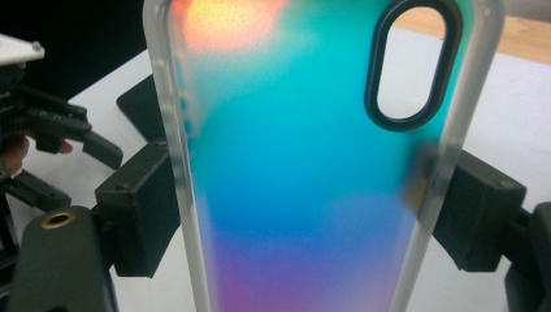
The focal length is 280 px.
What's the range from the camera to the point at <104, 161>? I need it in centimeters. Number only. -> 27.3
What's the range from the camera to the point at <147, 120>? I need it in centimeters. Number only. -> 35.8
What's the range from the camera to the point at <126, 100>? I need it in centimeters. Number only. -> 39.5
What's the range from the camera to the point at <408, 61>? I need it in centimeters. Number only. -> 32.4
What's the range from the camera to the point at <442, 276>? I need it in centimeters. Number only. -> 19.4
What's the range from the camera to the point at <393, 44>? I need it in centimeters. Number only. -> 34.7
